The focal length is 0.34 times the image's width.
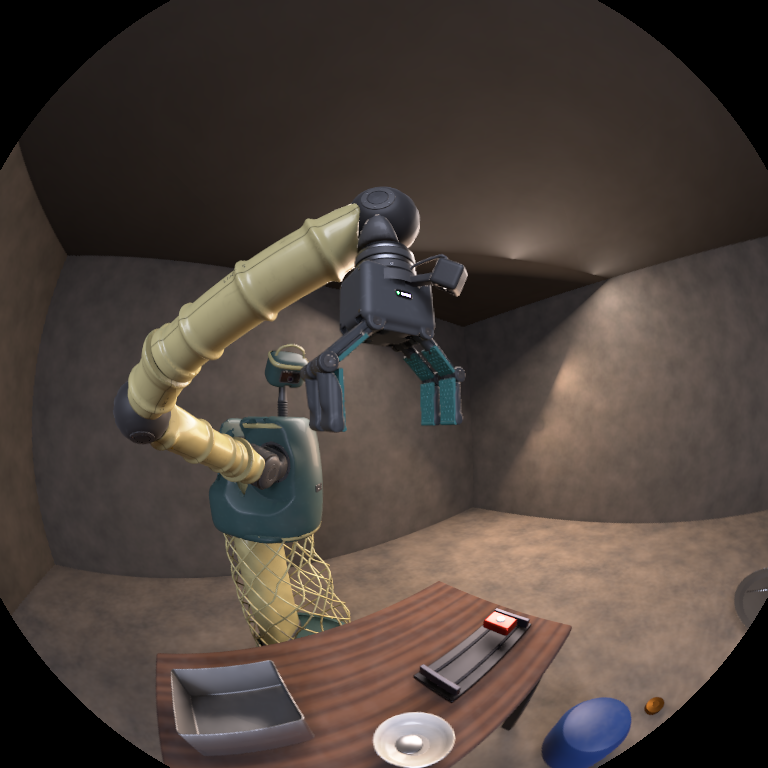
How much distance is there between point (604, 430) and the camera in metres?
2.27

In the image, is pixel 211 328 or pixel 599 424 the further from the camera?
pixel 599 424

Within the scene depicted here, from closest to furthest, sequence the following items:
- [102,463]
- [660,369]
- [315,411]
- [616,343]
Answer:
[315,411]
[102,463]
[660,369]
[616,343]

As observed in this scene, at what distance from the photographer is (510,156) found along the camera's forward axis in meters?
1.05

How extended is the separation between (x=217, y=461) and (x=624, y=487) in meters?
3.57

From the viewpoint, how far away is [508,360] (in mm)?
3435

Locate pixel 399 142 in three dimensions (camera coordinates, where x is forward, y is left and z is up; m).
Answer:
(1.041, -0.086, 1.348)

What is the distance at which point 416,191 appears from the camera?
1443mm

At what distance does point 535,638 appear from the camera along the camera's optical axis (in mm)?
425

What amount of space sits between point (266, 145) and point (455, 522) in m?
4.22

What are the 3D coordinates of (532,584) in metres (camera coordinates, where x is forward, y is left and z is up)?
(1.454, -1.191, -1.607)

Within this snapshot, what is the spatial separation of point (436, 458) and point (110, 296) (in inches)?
161.30

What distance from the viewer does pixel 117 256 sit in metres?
1.36

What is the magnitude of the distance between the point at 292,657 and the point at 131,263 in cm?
300.6

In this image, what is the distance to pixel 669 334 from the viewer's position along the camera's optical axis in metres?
1.62

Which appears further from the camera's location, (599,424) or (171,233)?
(599,424)

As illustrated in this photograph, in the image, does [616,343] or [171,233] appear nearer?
[171,233]

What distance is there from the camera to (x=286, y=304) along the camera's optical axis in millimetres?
277

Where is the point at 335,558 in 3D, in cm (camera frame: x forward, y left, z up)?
(228.6, 49.9, -179.6)

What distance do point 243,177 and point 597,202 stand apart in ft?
8.23

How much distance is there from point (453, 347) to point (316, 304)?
2.18 meters

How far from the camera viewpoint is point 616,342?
218.8 centimetres

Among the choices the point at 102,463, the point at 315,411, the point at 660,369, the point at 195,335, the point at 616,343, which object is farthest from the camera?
the point at 616,343
